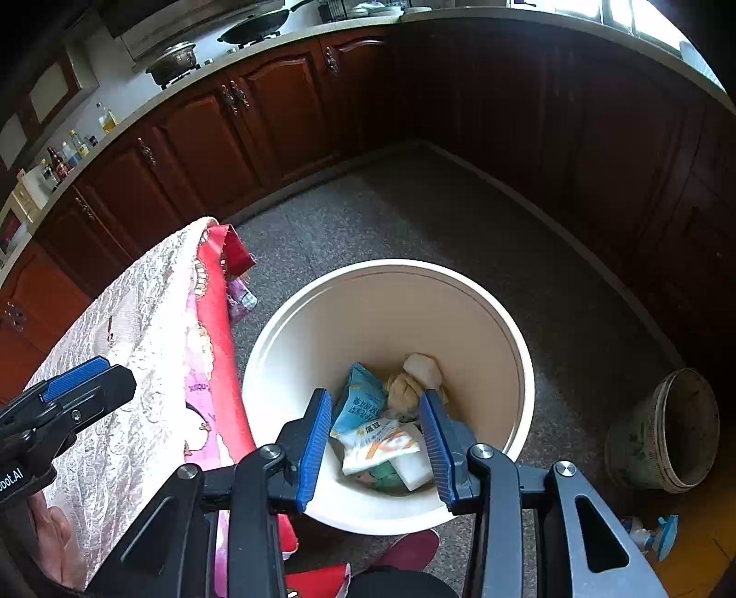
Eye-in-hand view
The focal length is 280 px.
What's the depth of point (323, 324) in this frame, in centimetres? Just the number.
34.1
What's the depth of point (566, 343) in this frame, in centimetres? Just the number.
67.0
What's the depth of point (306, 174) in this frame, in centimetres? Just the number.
122.6
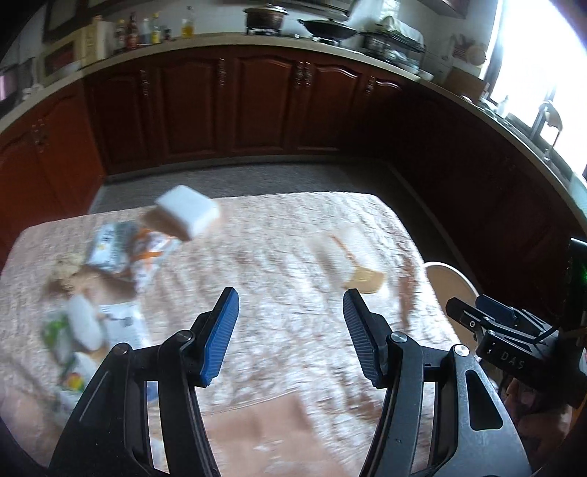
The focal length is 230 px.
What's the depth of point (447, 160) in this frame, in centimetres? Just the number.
107.3
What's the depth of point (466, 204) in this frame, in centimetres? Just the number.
100.6
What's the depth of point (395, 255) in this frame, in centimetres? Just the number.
33.2
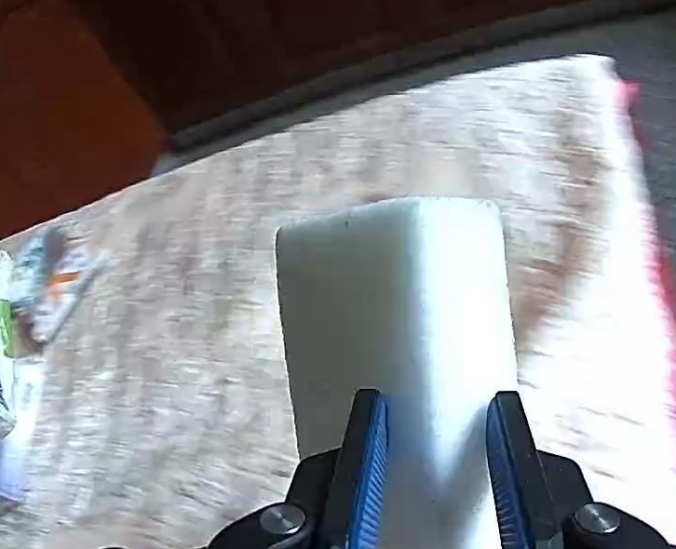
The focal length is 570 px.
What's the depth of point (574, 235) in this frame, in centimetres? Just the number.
24.3
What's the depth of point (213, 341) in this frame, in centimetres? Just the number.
33.2
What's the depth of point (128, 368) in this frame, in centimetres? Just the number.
35.5
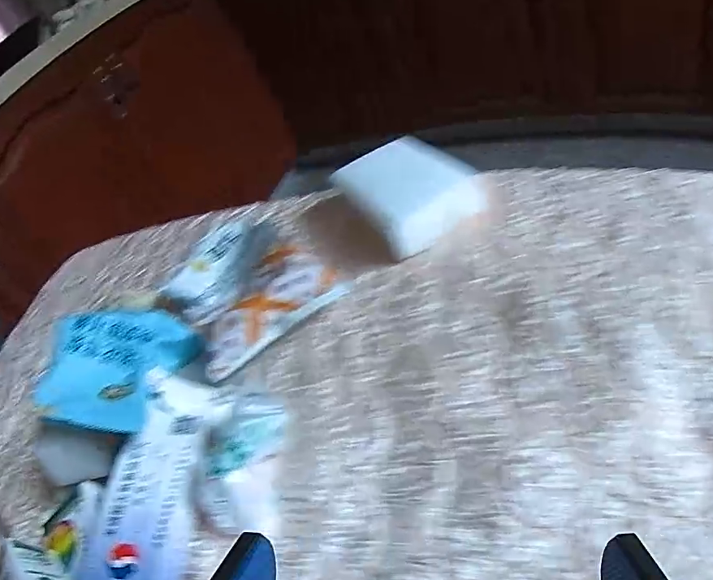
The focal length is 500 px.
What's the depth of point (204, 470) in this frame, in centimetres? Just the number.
21.8
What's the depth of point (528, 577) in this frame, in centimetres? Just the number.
14.9
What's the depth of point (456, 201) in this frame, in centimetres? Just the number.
28.3
